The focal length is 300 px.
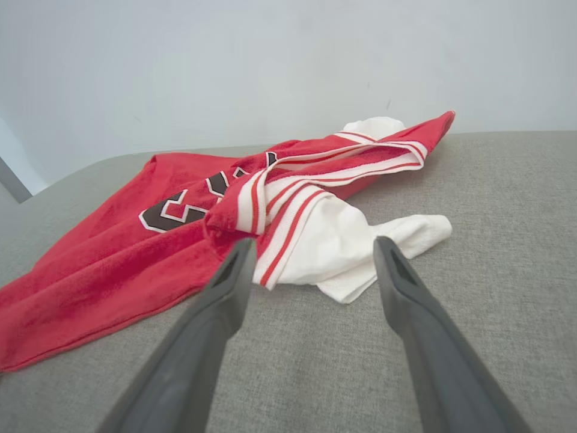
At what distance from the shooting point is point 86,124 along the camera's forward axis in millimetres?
852

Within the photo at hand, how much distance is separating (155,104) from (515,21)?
2.346 feet

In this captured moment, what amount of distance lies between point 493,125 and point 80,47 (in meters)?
0.886

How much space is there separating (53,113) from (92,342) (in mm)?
919

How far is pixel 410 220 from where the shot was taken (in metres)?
0.184

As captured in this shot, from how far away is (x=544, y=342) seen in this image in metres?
0.122

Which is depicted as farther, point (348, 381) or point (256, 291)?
point (256, 291)

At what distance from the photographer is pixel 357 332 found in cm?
15.5

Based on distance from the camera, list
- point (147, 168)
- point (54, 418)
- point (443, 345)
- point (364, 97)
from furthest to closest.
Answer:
point (364, 97) → point (147, 168) → point (54, 418) → point (443, 345)

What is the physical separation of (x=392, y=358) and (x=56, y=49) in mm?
975

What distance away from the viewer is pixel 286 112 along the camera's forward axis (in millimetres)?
608

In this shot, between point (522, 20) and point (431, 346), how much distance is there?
0.542 m

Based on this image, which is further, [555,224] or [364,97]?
[364,97]

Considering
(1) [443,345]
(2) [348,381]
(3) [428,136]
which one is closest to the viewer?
(1) [443,345]

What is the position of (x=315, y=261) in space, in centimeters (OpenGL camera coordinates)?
(1.6, -2.7, -17.6)

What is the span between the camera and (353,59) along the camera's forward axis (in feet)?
1.666

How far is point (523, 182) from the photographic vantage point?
221mm

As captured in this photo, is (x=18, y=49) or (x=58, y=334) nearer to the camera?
(x=58, y=334)

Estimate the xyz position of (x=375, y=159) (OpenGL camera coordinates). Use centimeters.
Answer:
(7.6, 5.0, -24.8)

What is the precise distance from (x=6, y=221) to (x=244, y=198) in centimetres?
44.2

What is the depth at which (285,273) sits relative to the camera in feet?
0.583

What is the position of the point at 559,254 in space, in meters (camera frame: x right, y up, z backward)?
(0.169, -0.023, -0.156)

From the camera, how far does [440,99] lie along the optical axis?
1.581 ft
